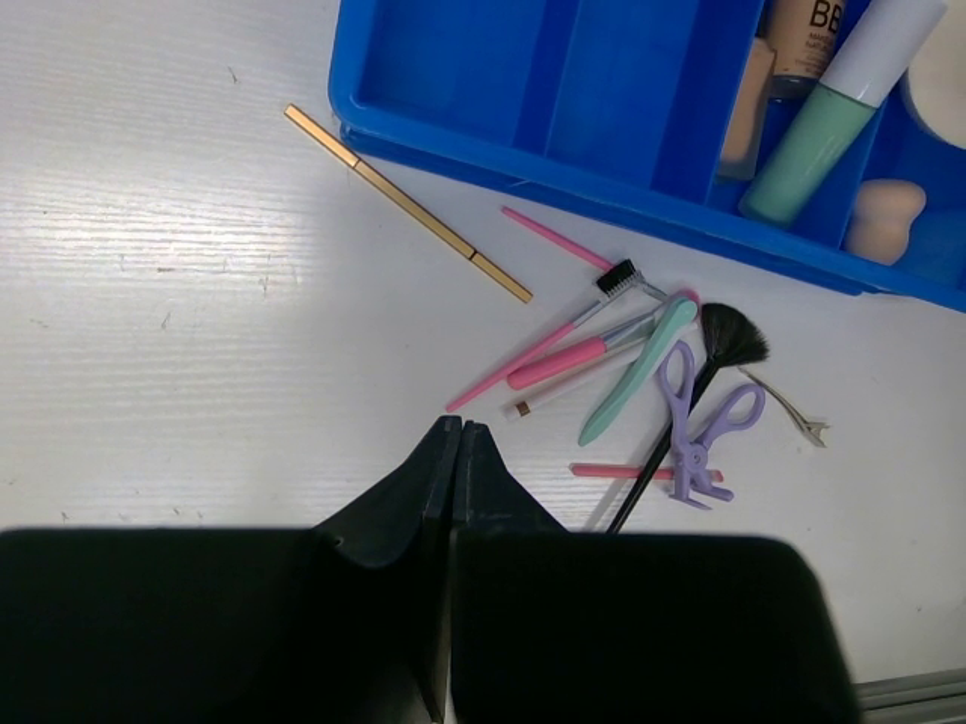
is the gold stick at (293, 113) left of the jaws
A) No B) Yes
B) Yes
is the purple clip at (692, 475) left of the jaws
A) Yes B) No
B) No
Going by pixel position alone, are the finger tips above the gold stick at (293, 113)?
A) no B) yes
A) no
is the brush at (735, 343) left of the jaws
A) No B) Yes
A) No
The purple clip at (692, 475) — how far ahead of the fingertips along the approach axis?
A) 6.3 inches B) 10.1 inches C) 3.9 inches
C) 3.9 inches
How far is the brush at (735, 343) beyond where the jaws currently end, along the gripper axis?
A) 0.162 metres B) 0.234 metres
A) 0.162 metres
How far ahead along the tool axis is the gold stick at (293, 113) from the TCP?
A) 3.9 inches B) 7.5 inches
B) 7.5 inches
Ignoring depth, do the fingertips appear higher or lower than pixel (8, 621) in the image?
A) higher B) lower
A) higher
